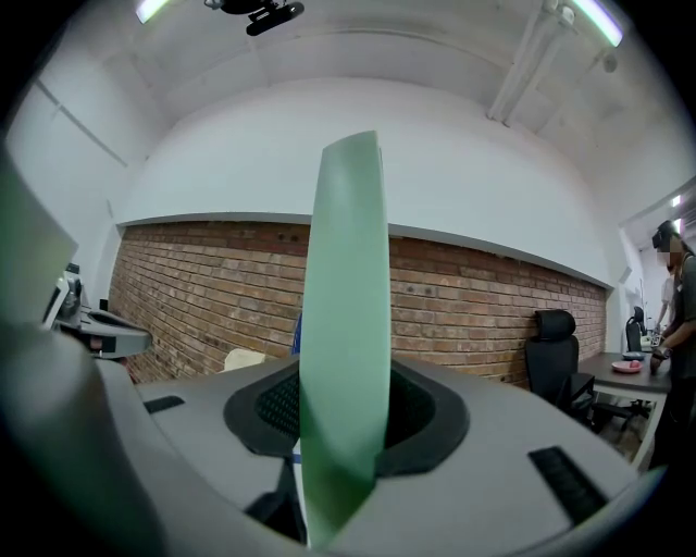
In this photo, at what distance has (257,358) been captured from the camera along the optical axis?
49.4 cm

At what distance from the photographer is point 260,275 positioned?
2.371 feet

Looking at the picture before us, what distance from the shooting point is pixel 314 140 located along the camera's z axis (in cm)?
70.3

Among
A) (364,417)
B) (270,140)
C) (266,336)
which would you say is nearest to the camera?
(364,417)

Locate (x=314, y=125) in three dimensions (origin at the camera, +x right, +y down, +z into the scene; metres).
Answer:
(-0.192, -0.845, 0.732)

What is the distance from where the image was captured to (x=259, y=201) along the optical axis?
0.646 m

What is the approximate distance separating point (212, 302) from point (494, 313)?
142.1cm

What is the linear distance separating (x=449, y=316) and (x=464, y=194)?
56.6cm

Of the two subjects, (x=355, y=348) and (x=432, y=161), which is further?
(x=432, y=161)

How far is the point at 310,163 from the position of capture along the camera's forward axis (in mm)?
671

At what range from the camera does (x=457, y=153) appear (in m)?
0.680

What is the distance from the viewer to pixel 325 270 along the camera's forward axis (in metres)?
0.095

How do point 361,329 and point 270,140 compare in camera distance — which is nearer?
point 361,329

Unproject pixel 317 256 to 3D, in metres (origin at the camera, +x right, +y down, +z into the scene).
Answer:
(-0.019, -0.011, 0.098)

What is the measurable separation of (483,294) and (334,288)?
886mm

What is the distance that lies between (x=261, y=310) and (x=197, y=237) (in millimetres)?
675

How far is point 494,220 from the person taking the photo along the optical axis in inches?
23.56
